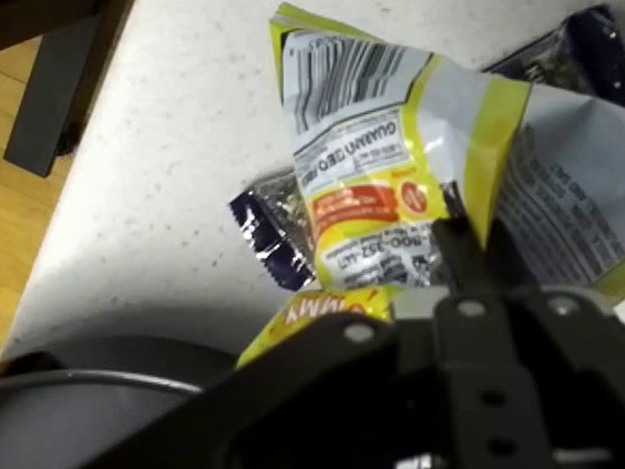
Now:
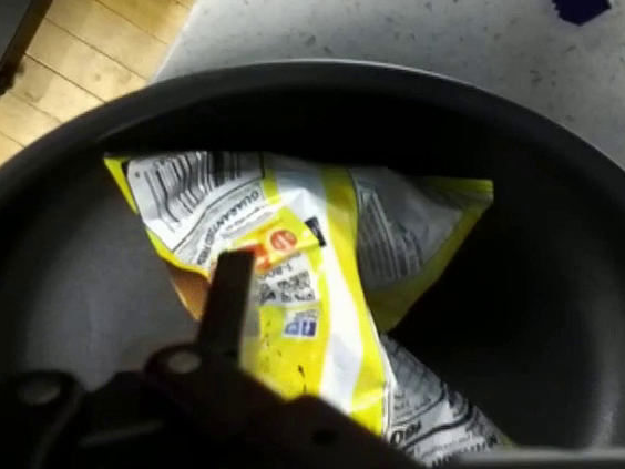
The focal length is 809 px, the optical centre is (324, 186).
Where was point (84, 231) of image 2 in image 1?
out of view
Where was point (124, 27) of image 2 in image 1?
hidden
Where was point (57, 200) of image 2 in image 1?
out of view
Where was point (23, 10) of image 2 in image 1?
[76, 81]
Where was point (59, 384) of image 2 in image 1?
on the gripper
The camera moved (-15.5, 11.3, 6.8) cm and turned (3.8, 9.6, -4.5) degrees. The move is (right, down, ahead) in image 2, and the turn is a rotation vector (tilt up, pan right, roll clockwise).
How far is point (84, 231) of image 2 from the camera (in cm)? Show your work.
Match in image 1: out of view, so can't triangulate
Estimated depth ≈ 27.8 cm
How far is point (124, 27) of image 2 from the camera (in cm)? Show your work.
Match in image 1: hidden, so can't triangulate
Estimated depth ≈ 111.3 cm
